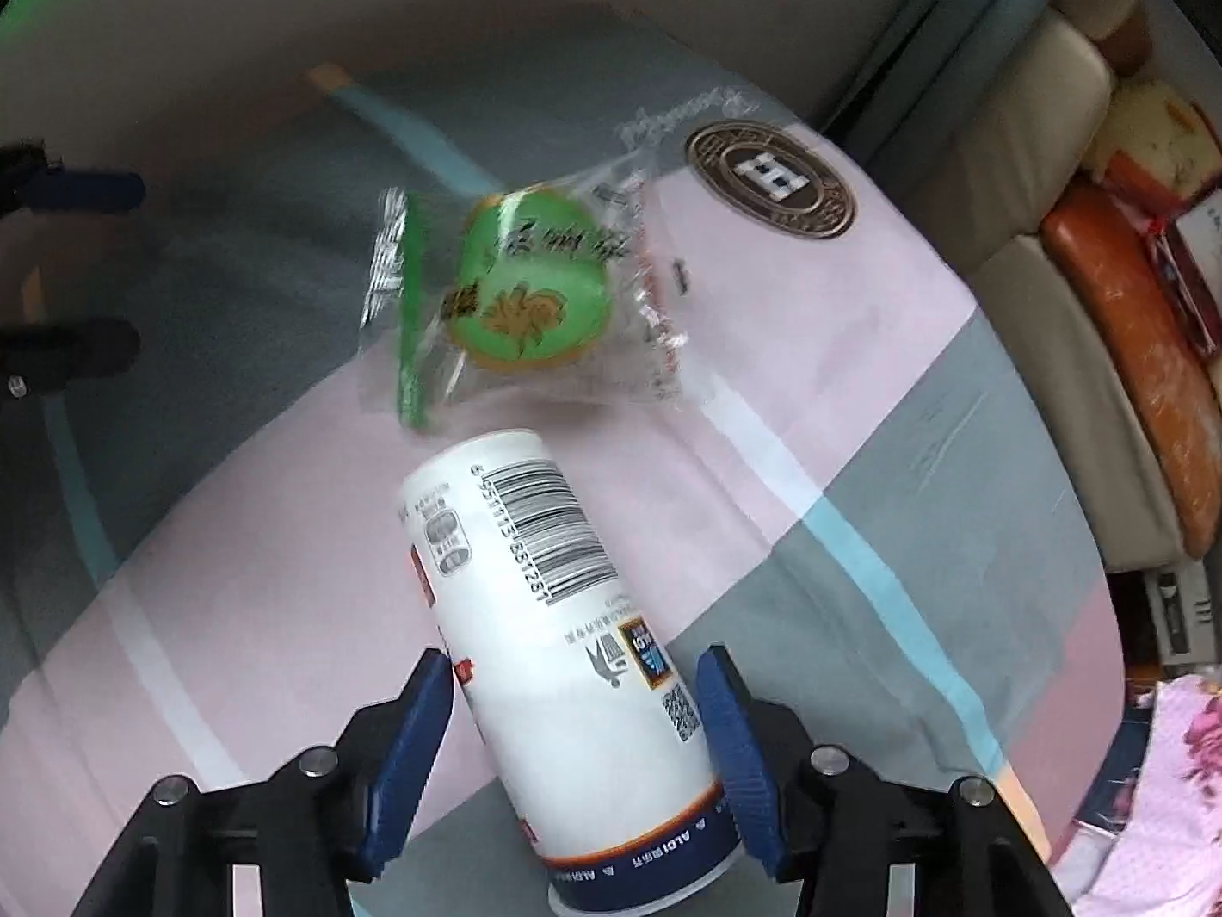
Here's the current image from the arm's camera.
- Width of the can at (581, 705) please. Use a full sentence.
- The width of the can at (581, 705) is 4.3 centimeters.
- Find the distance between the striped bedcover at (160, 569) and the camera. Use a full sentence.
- The striped bedcover at (160, 569) is at a depth of 13.7 centimeters.
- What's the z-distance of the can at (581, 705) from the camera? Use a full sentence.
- In this image, the depth of the can at (581, 705) is roughly 10.0 centimeters.
